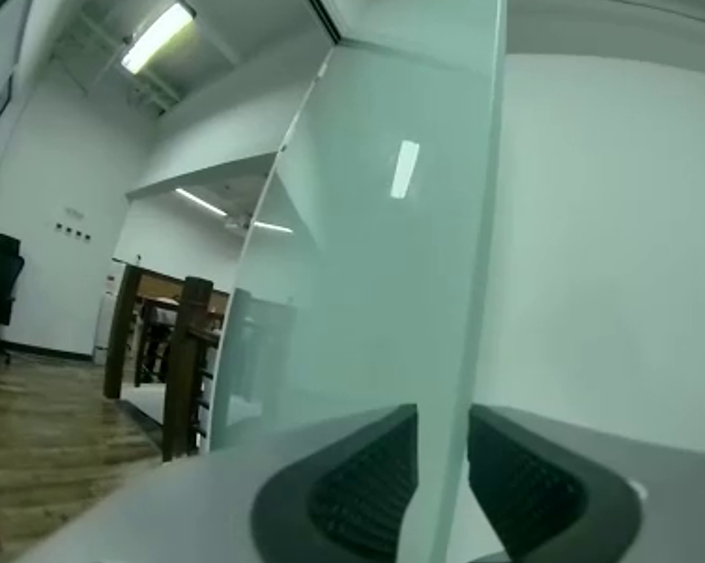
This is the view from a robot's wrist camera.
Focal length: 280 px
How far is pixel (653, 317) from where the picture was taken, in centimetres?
42.3
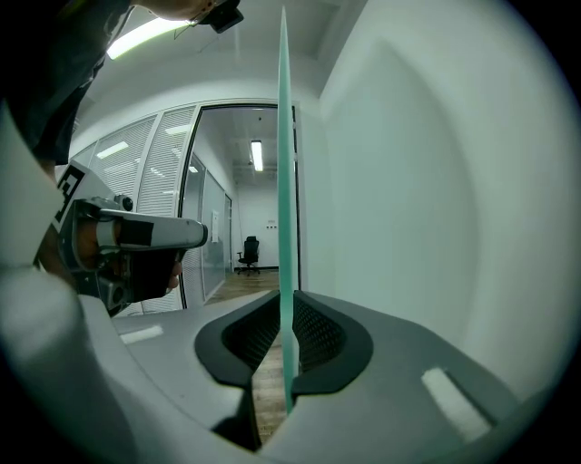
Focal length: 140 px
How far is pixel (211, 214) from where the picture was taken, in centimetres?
224.2
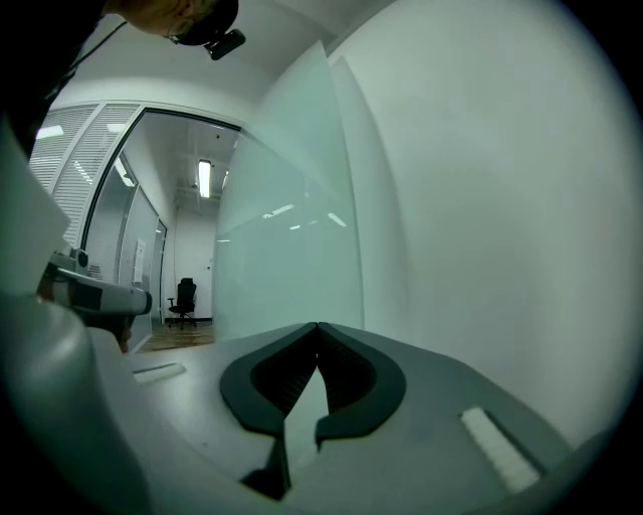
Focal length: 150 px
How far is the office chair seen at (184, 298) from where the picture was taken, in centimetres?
251.5
